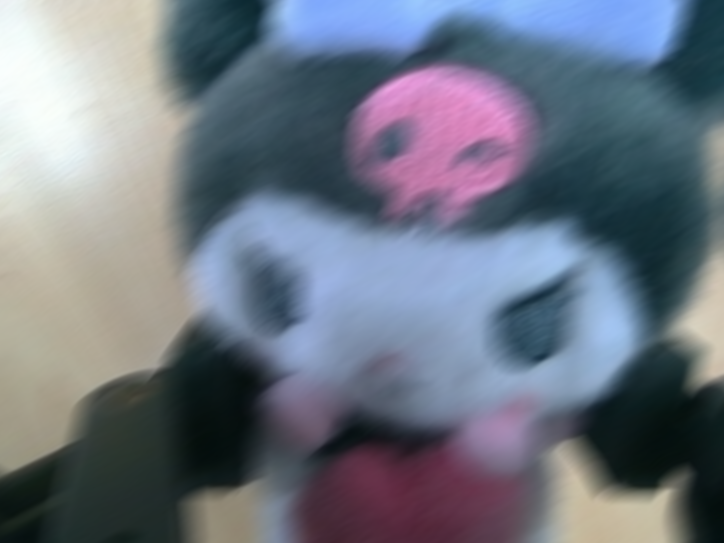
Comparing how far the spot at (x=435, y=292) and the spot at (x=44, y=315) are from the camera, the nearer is the spot at (x=435, y=292).
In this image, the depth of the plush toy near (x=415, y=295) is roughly 6 cm.
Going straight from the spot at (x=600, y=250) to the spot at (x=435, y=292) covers 2 cm.
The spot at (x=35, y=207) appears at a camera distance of 17 cm.
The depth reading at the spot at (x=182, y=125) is 16 cm.
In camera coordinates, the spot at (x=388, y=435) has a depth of 7 cm.
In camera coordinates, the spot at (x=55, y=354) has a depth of 18 cm.
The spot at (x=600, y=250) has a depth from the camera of 6 cm.
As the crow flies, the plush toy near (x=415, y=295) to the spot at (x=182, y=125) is 13 cm.
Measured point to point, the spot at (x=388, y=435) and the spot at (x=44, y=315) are 16 cm apart.
